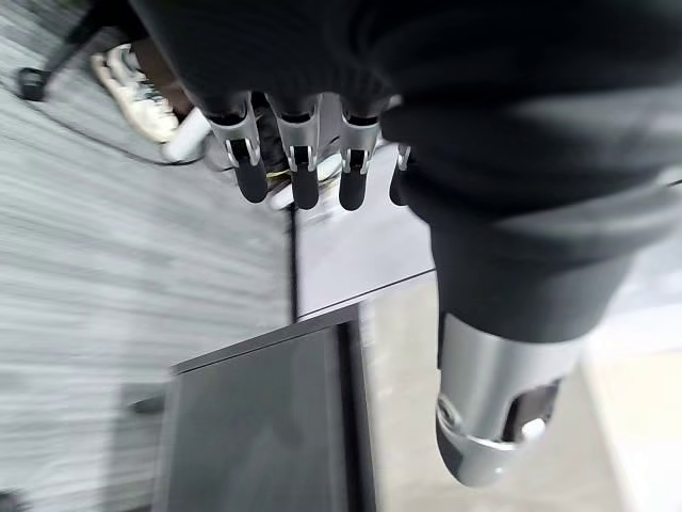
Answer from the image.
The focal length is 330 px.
what is distance of the spot at pixel (x=426, y=26) to the camera
Answer in centimetres.
about 4.8cm
Find the distance between the spot at pixel (x=49, y=305) and the spot at pixel (x=426, y=26). Answer in centimetres.
about 81.9cm
Let me know the depth of the spot at pixel (x=49, y=305). Answer in centimetres.
about 62.8cm
Find the distance between the spot at pixel (x=240, y=285) and the camera. Answer in centimetres.
about 96.4cm
How much distance separates the camera from the spot at pixel (x=283, y=355)? Answer in centimetres.
about 39.7cm
